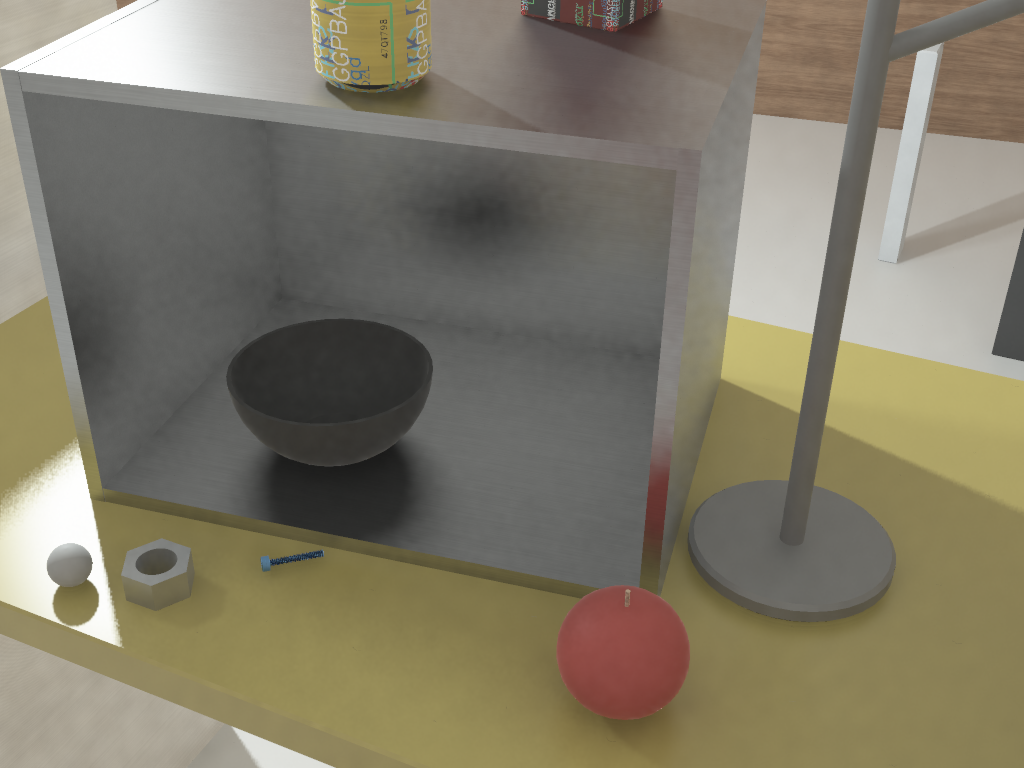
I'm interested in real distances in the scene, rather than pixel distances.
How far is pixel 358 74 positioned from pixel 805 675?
1.366ft

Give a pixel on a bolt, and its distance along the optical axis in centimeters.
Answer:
(288, 559), 78.2 centimeters

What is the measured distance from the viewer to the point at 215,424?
899 mm

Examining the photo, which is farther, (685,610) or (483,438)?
(483,438)

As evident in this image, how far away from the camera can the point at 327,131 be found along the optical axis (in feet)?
3.171

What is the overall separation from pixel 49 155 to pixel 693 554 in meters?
0.456

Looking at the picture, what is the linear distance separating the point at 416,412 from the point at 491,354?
0.538 feet

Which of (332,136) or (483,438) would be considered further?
(332,136)

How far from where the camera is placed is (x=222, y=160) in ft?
3.020

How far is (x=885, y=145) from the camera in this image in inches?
142.39

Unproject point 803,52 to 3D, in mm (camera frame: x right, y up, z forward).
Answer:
(866, 984, 3688)

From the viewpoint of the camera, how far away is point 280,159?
0.991 m

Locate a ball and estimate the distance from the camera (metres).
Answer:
(69,564), 0.751 metres

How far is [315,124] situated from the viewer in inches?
25.43

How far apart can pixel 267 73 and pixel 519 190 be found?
299 mm

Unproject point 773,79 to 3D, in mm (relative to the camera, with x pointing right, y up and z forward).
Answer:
(790, 920, 3754)

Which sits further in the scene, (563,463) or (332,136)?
(332,136)

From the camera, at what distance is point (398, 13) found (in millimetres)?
636

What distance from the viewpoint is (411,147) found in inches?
37.53
